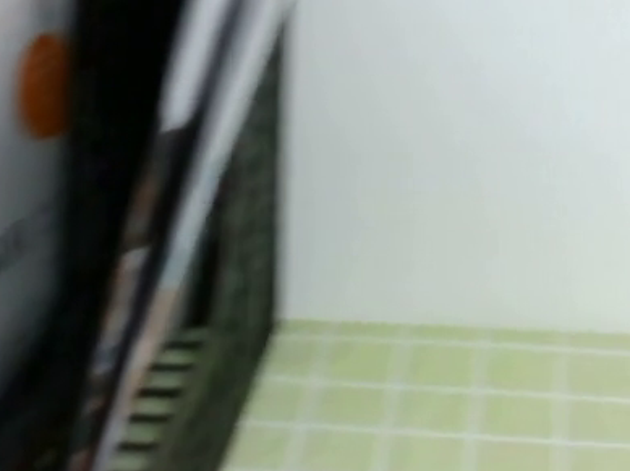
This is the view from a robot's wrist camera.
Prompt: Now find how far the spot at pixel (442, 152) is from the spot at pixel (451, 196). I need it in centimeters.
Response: It's about 2.9 cm.

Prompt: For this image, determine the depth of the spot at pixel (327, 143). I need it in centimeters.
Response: Its depth is about 58.2 cm.

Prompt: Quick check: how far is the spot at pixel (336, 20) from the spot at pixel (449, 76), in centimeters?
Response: Looks like 7.0 cm.

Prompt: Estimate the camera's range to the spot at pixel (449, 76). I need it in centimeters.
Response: 55.1 cm from the camera.

